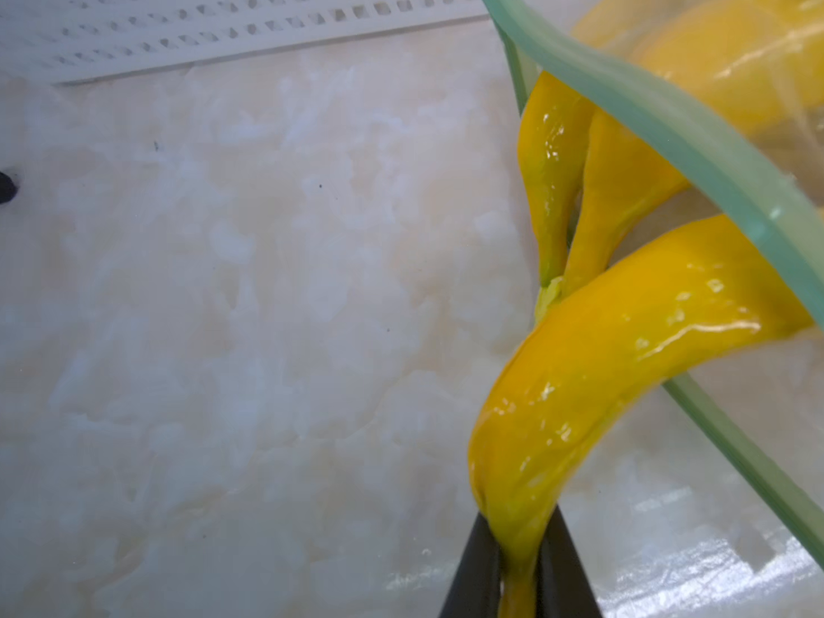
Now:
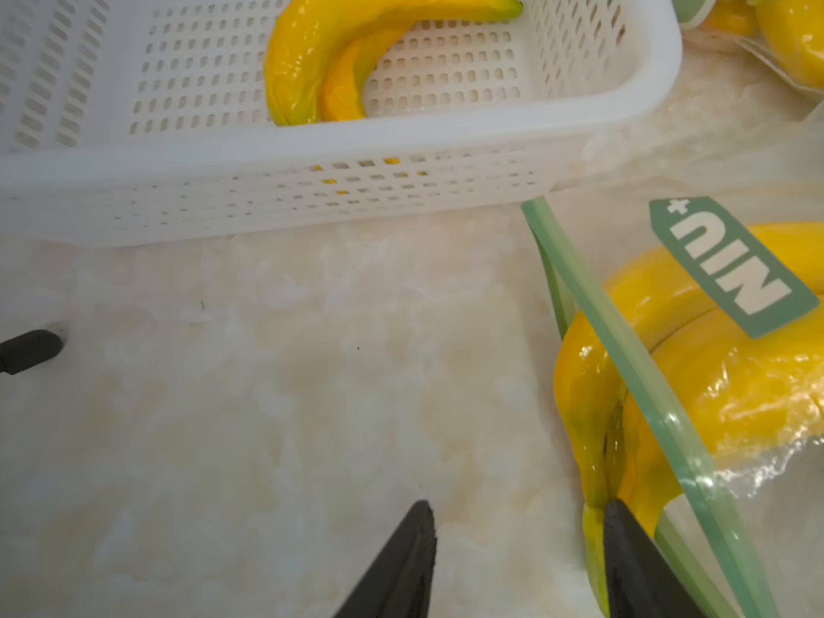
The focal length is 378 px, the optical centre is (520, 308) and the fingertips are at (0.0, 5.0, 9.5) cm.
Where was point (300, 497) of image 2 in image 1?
[258, 341]
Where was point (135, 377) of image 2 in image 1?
[89, 221]
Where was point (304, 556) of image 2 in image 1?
[262, 400]
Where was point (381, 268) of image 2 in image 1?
[347, 99]
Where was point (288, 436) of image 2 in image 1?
[246, 279]
